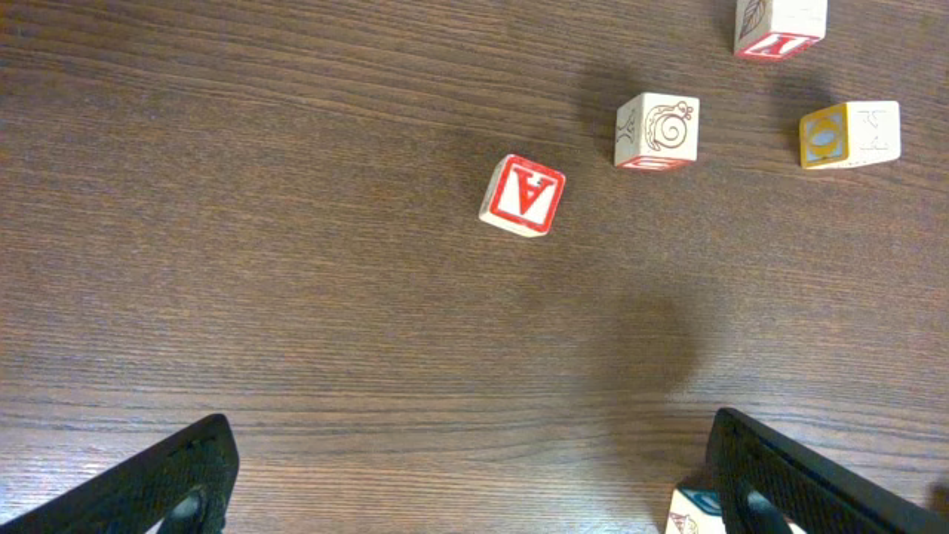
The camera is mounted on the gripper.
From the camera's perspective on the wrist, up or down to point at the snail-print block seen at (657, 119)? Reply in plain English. In the wrist camera frame, the gripper points at the snail-print block seen at (657, 119) by going up.
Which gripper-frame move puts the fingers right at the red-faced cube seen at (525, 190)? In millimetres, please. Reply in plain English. To touch the red-faced cube seen at (525, 190), the robot must shift its gripper 24 mm right, 6 mm up and 146 mm forward.
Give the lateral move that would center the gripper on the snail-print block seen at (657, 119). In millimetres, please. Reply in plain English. The side offset from the fingertips to the snail-print block seen at (657, 119) works out to 89 mm right.
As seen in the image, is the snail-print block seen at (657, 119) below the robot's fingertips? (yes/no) No.
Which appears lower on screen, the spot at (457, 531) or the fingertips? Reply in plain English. In the picture, the spot at (457, 531) appears lower than the fingertips.
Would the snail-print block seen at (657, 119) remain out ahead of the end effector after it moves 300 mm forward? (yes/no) no
